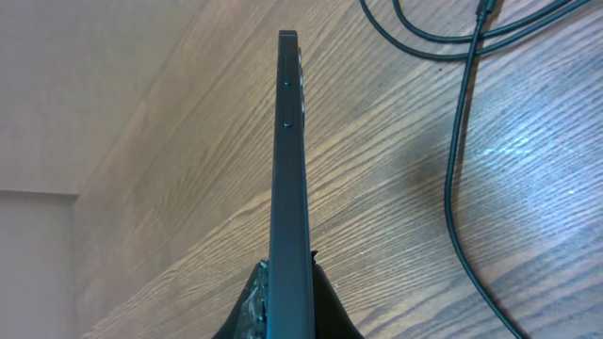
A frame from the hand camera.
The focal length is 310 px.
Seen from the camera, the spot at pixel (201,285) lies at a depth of 43.7 cm.
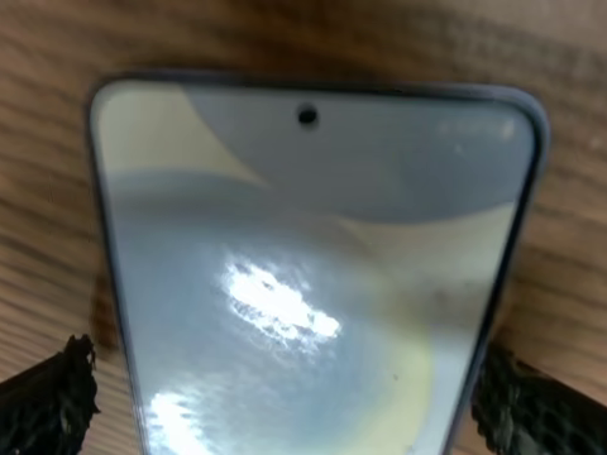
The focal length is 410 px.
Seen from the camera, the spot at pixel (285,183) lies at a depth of 7.1 cm.
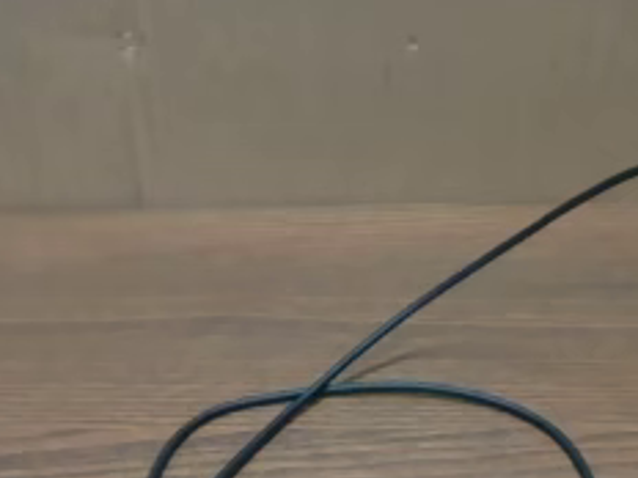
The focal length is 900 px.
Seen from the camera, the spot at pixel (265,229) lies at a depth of 60.8 cm.
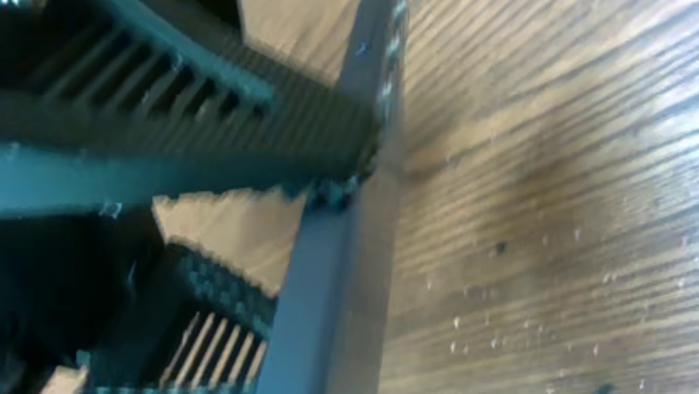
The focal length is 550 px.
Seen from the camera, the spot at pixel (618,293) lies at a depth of 19.7 cm.
